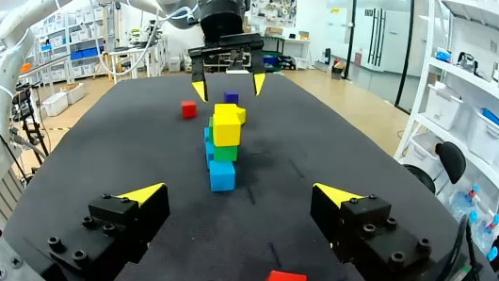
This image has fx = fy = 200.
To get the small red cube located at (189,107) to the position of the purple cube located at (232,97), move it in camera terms 9 cm to the right, 3 cm up and 8 cm forward.
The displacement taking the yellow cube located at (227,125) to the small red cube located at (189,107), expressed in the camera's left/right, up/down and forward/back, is 10 cm to the left, 3 cm up and 19 cm forward.
